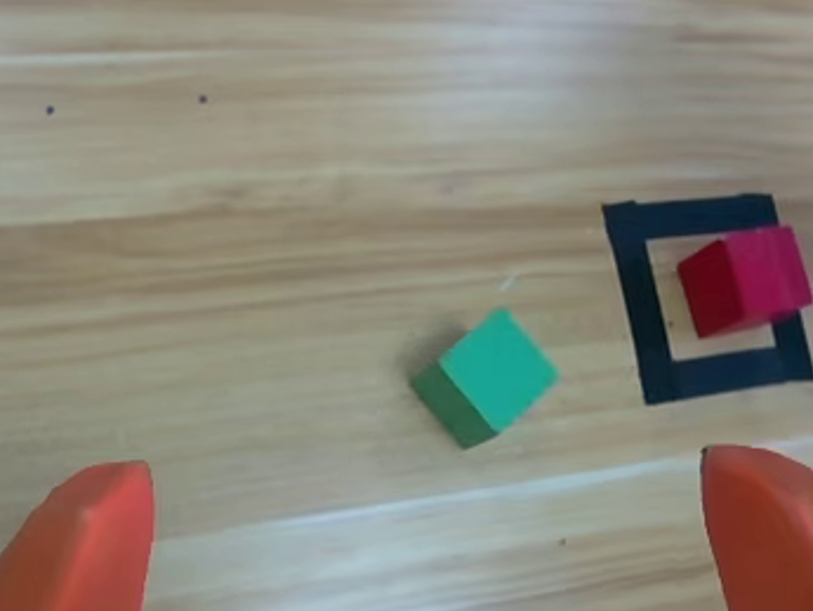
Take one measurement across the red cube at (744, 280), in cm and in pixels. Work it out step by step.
Actual span ≈ 4.4 cm
Edges: (731, 234), (758, 325)
Apparent span = √((758 - 731)² + (325 - 234)²) = 95 px
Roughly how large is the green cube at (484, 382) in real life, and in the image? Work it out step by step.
Actual span ≈ 5.2 cm
Edges: (441, 419), (533, 342)
Apparent span = √((533 - 441)² + (419 - 342)²) = 120 px
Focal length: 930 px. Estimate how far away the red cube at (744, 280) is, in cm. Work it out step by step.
Depth = focal length · actual span / apparent span = 930 · 4.4 / 95 = 43.1 cm
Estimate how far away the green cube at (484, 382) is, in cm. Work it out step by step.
Depth = focal length · actual span / apparent span = 930 · 5.2 / 120 = 40.3 cm
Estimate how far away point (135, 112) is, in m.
0.411
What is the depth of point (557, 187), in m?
0.458
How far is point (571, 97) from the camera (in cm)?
46.9
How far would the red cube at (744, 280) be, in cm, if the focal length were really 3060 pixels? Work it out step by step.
Depth = focal length · actual span / apparent span = 3060 · 4.4 / 95 = 141.7 cm
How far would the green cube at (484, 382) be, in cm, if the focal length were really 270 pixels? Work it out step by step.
Depth = focal length · actual span / apparent span = 270 · 5.2 / 120 = 11.7 cm
